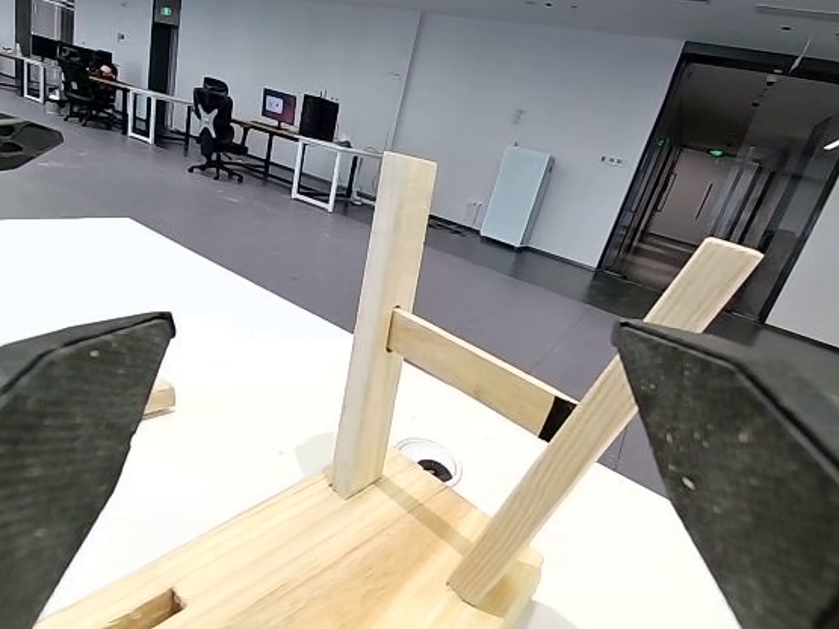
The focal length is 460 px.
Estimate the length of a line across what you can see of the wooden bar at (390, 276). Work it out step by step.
Real size ≈ 21.1 cm
Opposite edges: (354, 493), (411, 157)
Apparent size = sqrt((411 - 354)^2 + (493 - 157)^2) = 341 px
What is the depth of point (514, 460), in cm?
40.8
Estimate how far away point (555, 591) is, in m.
0.28
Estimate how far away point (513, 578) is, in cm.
26.5
